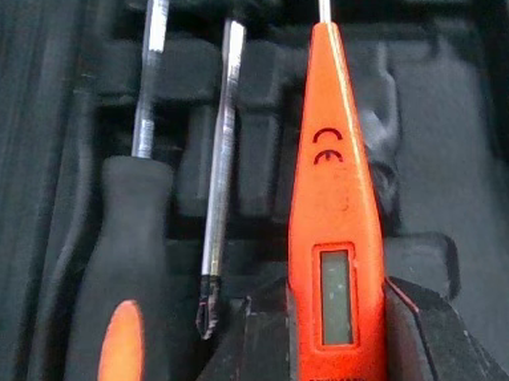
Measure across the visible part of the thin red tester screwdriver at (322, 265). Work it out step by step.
Physical span ≈ 1.6 cm
Endpoints: (290, 267), (383, 264)
Apparent span = sqrt((383 - 290)^2 + (267 - 264)^2) = 93 px
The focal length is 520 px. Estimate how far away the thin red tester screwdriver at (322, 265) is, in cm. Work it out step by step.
Depth = focal length * physical span / apparent span = 520 * 1.6 / 93 = 8.9 cm
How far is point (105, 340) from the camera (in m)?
0.106
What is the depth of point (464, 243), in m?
0.130
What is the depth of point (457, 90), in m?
0.143
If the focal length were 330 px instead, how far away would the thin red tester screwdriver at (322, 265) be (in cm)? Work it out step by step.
Depth = focal length * physical span / apparent span = 330 * 1.6 / 93 = 5.7 cm
